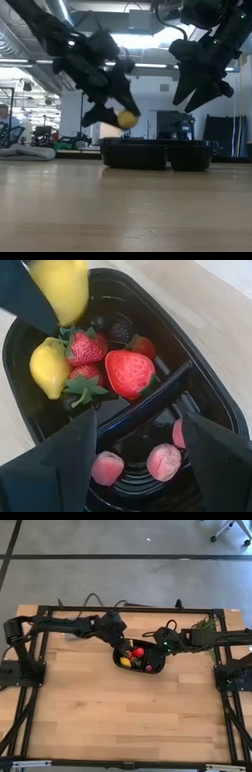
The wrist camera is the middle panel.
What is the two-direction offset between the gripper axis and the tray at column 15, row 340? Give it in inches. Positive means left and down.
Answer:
[+4.6, -0.7]
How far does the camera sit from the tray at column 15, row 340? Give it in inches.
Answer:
9.0
